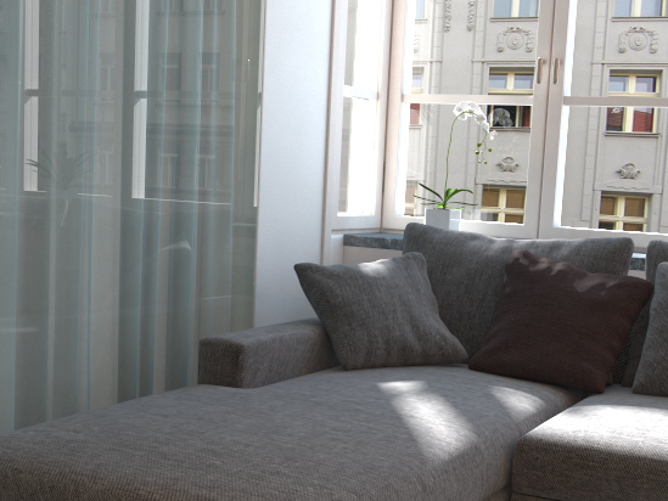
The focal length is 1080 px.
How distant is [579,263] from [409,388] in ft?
2.69

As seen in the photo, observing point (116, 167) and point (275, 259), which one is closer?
point (116, 167)

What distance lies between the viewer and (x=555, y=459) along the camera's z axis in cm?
264

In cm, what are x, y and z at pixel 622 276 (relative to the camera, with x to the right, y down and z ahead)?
(91, 8, 337)

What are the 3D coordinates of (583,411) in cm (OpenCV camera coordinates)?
(68, 44, 291)

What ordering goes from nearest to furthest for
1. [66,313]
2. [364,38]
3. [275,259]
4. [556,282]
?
[66,313] → [556,282] → [275,259] → [364,38]

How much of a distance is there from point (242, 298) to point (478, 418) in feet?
3.88

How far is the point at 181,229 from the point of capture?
336cm

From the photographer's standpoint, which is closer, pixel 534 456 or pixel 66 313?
pixel 534 456

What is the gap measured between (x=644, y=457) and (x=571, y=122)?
199 feet

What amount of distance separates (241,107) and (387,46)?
1091 mm

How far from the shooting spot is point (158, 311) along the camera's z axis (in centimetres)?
328

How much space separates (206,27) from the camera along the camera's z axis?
340cm

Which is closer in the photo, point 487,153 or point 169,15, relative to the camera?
point 169,15

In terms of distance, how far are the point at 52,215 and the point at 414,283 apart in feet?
4.12

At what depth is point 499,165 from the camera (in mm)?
63625

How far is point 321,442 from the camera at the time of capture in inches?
94.5

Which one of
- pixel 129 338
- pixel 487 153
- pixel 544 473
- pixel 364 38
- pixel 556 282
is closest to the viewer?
pixel 544 473

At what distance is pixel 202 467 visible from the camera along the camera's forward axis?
7.14 ft

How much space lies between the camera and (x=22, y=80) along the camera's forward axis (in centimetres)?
275

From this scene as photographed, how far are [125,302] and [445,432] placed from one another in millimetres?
1078

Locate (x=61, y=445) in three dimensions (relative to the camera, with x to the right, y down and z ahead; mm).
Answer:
(-587, 422, 2320)

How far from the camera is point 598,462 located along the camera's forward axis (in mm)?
2587
